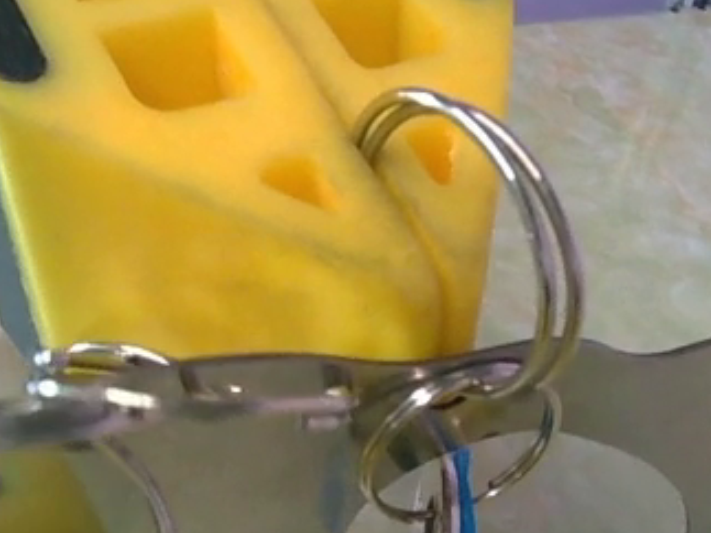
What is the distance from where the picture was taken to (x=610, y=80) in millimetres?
636

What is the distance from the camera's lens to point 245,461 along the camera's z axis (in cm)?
6.7

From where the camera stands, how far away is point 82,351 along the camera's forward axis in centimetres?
6.9

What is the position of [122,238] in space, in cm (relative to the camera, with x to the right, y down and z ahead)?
(-1.8, -0.2, 6.6)

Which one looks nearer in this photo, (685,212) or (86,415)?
(86,415)

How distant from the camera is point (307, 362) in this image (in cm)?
6.5

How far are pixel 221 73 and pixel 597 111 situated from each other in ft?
1.836

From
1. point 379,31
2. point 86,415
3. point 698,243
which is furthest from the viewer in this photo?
point 698,243

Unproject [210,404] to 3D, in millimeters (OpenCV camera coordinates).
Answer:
(-11, 10, 64)

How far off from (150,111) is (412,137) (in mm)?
21

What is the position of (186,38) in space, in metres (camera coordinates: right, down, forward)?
(-0.014, -0.019, 0.073)

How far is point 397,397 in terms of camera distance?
66 millimetres

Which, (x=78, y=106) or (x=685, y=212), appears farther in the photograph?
(x=685, y=212)

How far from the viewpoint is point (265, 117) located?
0.223 feet

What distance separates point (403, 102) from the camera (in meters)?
0.068

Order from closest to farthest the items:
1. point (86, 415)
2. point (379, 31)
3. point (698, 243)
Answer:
point (86, 415) < point (379, 31) < point (698, 243)

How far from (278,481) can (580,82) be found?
1.972ft

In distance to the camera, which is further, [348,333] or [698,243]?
[698,243]

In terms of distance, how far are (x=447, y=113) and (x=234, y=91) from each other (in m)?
0.019

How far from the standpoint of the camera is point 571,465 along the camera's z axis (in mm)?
358

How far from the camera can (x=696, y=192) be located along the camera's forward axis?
530 mm
